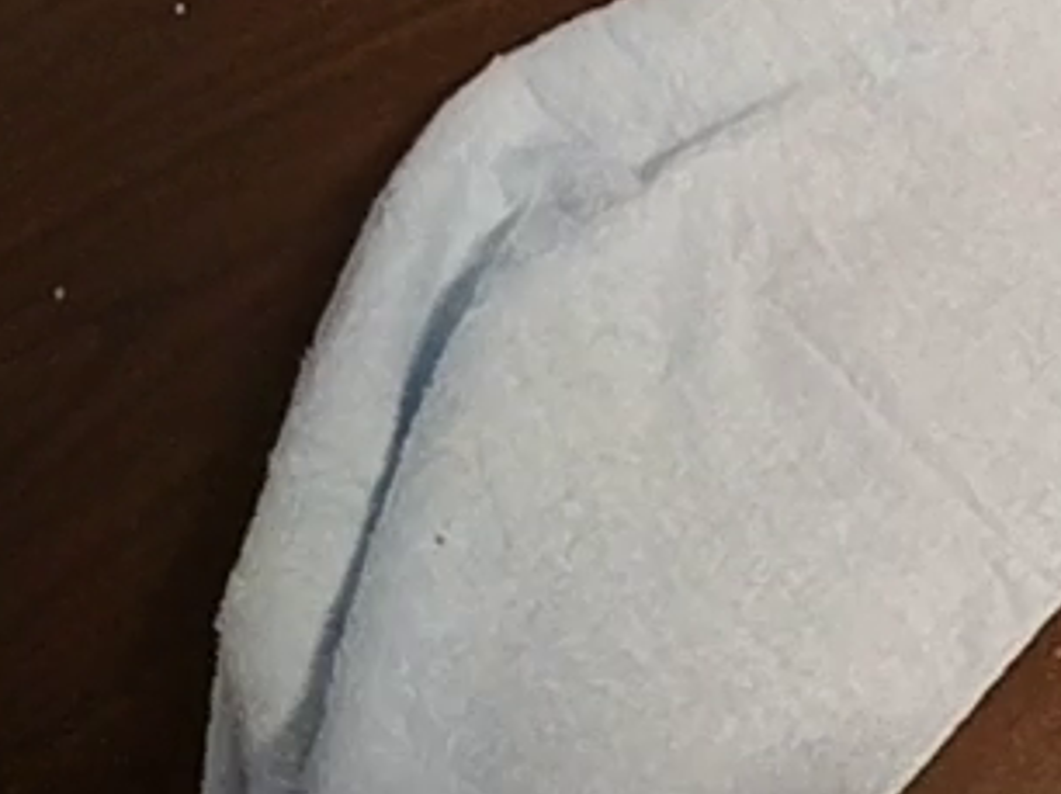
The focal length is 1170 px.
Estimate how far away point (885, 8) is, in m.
0.352
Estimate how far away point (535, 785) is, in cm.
23.7
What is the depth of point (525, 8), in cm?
36.9
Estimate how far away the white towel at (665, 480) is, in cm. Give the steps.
True size ~ 20.7 cm
Edges: (370, 222), (952, 731)
Size in pixels = sqrt((952 - 370)**2 + (731 - 222)**2) = 773 px
Depth = focal length * true size / size in pixels = 1170 * 20.7 / 773 = 31.3 cm
